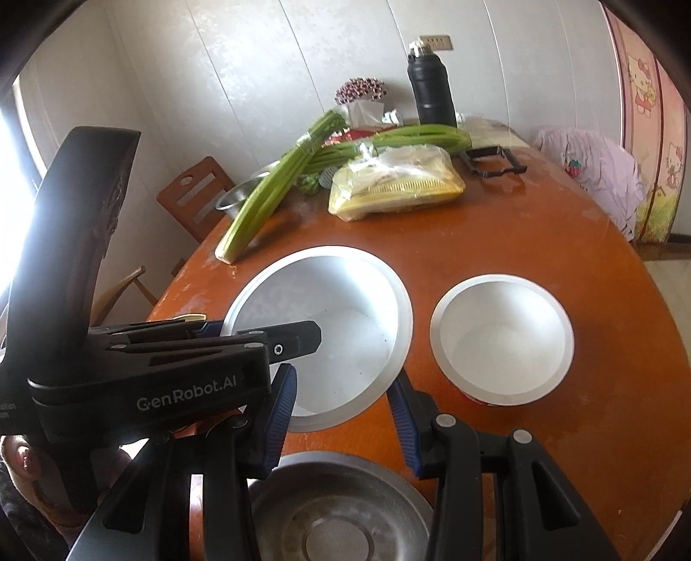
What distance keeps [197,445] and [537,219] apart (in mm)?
435

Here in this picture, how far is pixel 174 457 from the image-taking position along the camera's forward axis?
60 mm

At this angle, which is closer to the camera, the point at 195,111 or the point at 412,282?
the point at 412,282

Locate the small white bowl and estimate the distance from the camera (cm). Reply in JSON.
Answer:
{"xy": [501, 340], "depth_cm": 20.0}

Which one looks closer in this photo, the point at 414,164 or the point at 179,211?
the point at 414,164

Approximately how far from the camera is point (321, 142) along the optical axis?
1.586 ft

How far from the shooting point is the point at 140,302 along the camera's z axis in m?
0.922

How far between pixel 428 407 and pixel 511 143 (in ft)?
2.476

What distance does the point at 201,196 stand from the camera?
1048 mm

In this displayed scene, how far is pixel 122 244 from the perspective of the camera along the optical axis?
0.861m

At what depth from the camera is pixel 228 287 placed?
1.300 feet

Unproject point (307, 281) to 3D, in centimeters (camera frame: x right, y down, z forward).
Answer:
(-2.2, -1.3, 16.7)

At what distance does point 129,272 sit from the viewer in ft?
2.962

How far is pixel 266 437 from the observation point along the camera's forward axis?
0.073 m

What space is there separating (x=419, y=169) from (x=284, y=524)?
466 mm

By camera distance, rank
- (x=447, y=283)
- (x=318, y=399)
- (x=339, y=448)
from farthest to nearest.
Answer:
1. (x=447, y=283)
2. (x=339, y=448)
3. (x=318, y=399)

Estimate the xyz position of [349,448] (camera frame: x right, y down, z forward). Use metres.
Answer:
(0.006, 0.116, 0.187)

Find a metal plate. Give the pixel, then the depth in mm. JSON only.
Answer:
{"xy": [340, 513], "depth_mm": 149}

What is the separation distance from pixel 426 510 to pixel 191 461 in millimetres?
123
